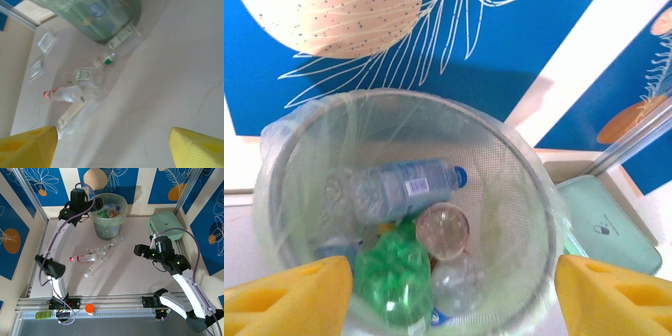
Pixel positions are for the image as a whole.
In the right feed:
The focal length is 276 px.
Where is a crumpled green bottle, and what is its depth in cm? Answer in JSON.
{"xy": [393, 269], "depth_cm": 21.0}
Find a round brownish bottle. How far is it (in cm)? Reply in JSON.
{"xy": [442, 227], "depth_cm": 27.8}
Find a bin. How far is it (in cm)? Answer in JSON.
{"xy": [532, 211], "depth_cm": 30.3}
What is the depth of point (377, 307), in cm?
18.2
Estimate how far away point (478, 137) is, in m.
0.36
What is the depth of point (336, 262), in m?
0.09
